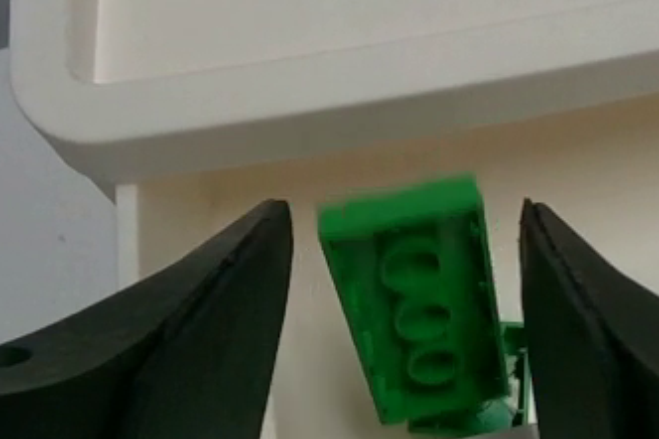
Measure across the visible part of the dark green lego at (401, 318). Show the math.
Physical size ≈ 3.1 cm
Edge pixels: (351, 333), (494, 293)
Size in the image = √((494 − 351)² + (333 − 293)²) = 148 px
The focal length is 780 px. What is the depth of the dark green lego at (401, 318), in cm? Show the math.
Distance from the camera = focal length × physical size / size in the image = 780 × 3.1 / 148 = 16.3 cm
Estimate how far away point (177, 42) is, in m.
0.204
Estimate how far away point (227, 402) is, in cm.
10.7
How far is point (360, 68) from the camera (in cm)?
18.5
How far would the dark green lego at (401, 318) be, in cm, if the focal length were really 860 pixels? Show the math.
Distance from the camera = focal length × physical size / size in the image = 860 × 3.1 / 148 = 18.0 cm
